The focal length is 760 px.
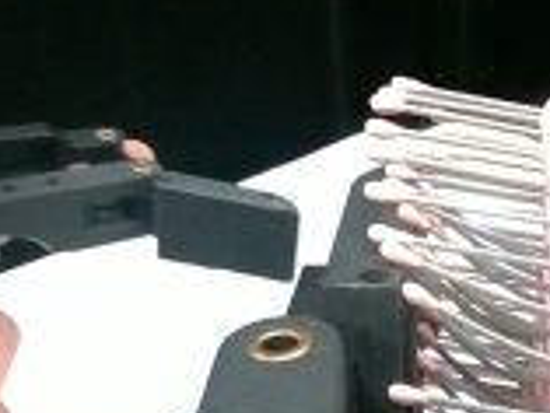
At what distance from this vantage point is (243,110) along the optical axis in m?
1.449

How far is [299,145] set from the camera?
1.549m

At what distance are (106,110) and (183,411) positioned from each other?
0.978 m

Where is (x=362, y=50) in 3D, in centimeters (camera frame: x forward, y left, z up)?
(153.6, -17.8, 31.4)

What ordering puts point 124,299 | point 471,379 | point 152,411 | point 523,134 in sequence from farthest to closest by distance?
1. point 124,299
2. point 152,411
3. point 523,134
4. point 471,379

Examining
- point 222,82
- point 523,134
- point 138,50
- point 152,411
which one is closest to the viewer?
point 523,134

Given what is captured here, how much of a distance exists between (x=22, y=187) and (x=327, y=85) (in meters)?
1.355

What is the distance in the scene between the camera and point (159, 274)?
49.3 centimetres

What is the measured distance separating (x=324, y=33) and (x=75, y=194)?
1321 millimetres

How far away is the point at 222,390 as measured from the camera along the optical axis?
6.8 centimetres

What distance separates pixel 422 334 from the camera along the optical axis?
0.294 ft

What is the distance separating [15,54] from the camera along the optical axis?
1.201 metres

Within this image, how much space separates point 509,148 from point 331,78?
4.709 ft

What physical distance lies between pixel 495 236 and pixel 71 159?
0.153 m

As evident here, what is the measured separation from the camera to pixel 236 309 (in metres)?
0.454

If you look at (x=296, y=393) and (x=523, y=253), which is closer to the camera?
(x=296, y=393)

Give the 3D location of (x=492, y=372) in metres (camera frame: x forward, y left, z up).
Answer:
(0.088, -0.026, -0.020)

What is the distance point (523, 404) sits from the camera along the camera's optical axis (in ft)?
0.281

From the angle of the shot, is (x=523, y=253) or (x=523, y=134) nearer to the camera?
(x=523, y=253)

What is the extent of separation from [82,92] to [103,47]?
0.256 ft

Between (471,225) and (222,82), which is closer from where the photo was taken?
(471,225)

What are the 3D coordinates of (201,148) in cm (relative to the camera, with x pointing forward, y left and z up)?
(143.2, 12.3, 10.4)

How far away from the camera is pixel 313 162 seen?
0.606 meters
